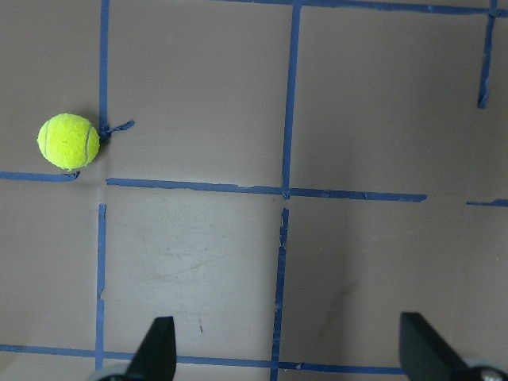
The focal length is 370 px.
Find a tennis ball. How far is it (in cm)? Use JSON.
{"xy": [67, 139], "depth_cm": 41.7}
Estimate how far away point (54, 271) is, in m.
0.491
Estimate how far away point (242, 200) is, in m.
0.481
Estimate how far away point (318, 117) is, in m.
0.470
